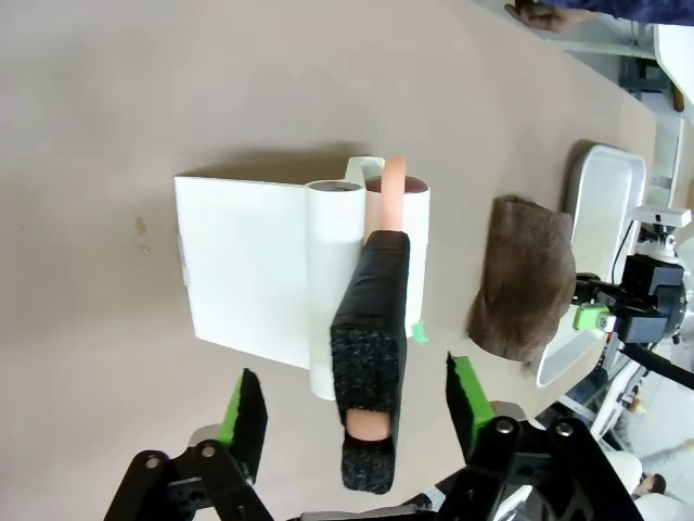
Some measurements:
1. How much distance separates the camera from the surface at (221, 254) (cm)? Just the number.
20.6
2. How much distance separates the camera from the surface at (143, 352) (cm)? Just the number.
22.2
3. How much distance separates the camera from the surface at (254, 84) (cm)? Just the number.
20.3
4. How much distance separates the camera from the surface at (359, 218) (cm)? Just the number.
16.4
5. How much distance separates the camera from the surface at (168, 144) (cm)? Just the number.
18.9
